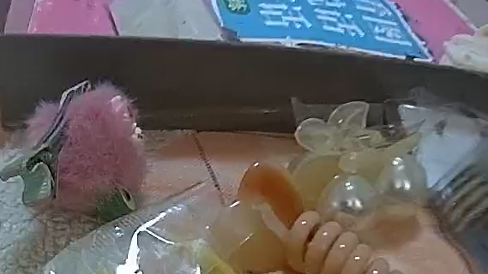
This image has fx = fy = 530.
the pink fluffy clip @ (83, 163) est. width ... 3 cm
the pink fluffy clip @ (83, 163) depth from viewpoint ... 13 cm
